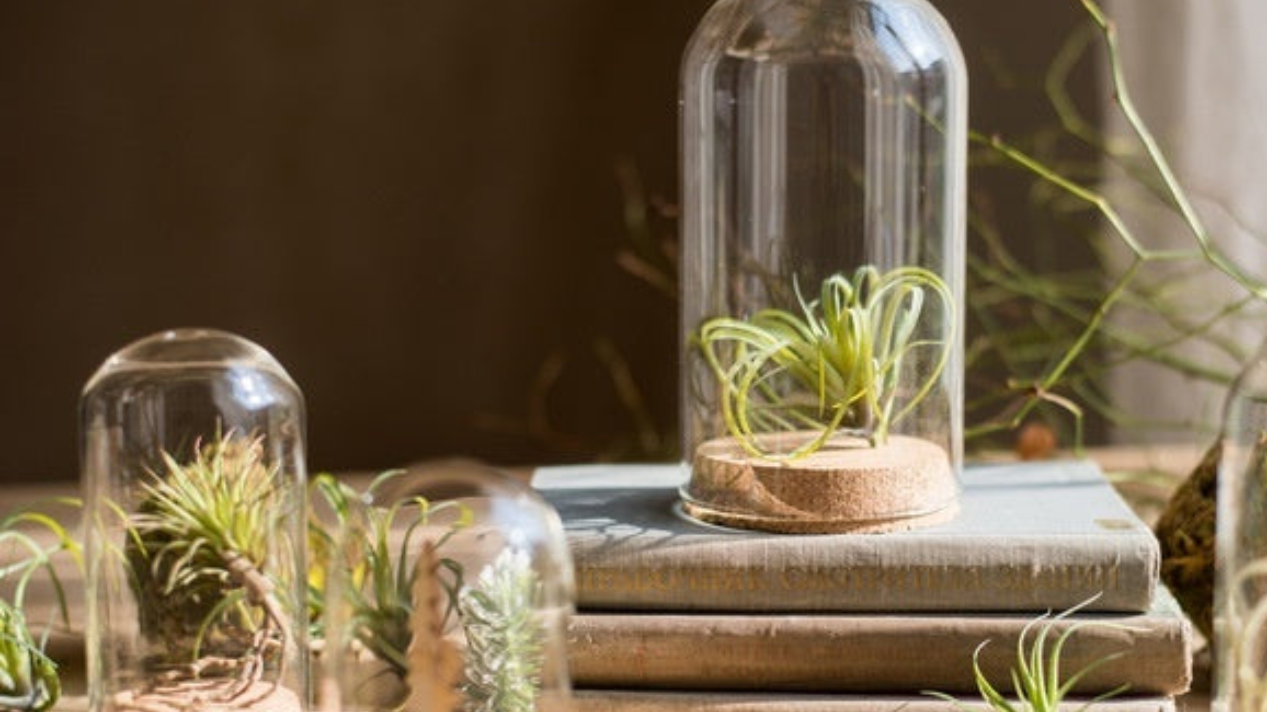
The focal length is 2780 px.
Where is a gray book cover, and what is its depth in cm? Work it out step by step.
Location: (860, 575)
Edges: (571, 544), (1158, 553)
Size in pixels = √((1158 - 571)² + (553 - 544)²) = 587 px
True size ≈ 20.4 cm
Distance = focal length × true size / size in pixels = 2780 × 20.4 / 587 = 96.6 cm
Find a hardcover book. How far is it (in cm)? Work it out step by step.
Location: (875, 649)
Edges: (568, 649), (1191, 649)
Size in pixels = 1191 - 568 = 623 px
True size ≈ 21.4 cm
Distance = focal length × true size / size in pixels = 2780 × 21.4 / 623 = 95.5 cm
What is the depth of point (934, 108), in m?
1.066
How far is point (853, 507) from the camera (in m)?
0.980
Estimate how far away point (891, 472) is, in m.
0.986
